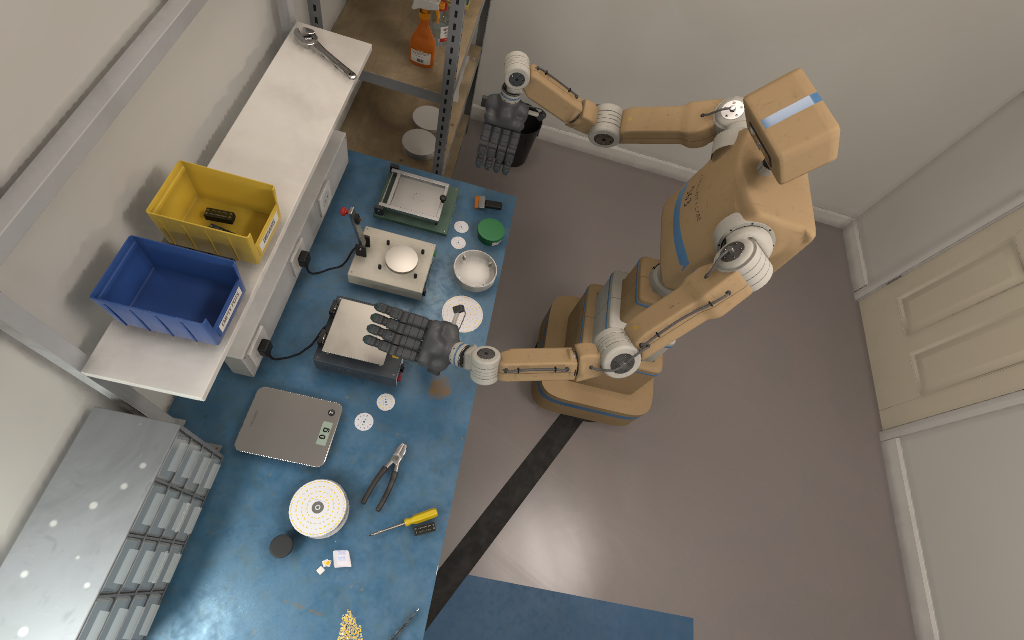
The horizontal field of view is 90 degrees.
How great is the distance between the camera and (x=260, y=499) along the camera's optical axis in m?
1.22

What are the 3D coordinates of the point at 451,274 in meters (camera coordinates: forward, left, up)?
(1.608, 0.191, 0.143)

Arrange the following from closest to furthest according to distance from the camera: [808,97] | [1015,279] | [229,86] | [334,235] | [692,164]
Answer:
1. [808,97]
2. [229,86]
3. [334,235]
4. [1015,279]
5. [692,164]

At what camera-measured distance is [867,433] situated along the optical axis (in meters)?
2.60

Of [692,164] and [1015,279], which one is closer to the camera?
[1015,279]

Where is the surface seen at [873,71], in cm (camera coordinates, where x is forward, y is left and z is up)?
(237.7, -168.3, 115.7)

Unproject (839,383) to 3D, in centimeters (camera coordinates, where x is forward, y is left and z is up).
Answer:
(270.7, -173.6, -33.7)

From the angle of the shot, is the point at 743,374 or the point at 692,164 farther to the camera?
the point at 692,164

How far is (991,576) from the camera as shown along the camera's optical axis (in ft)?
6.52

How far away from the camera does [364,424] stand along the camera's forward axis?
134.9 cm

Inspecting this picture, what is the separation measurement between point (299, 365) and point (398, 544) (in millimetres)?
536

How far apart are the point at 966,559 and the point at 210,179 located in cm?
296.0

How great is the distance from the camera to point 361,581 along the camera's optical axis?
1192 mm

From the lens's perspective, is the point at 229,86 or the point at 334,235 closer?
the point at 229,86

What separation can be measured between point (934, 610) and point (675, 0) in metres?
2.85

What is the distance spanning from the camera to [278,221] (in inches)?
41.47

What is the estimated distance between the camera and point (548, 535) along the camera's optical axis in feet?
6.74

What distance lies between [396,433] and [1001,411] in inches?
95.87

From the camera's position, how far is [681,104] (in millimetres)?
2690

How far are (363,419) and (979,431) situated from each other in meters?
2.52

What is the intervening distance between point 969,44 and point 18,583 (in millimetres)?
3503

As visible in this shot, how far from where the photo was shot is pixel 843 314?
2.93 m

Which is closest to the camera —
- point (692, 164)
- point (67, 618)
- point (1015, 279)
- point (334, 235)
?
point (67, 618)
